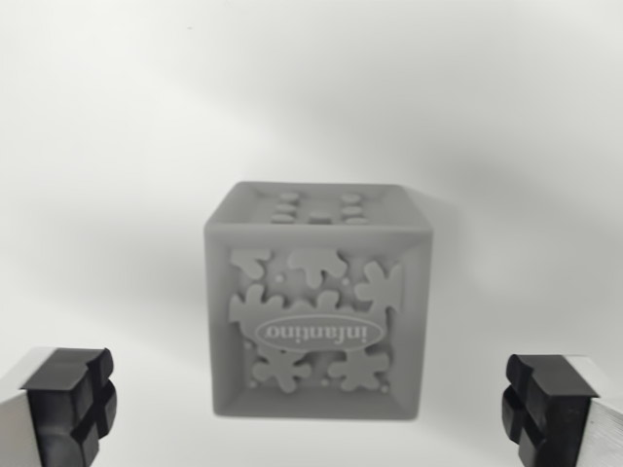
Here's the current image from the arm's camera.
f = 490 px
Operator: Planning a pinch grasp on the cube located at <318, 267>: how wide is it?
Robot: Around 0.055 m
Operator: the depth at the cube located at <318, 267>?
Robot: Around 0.121 m
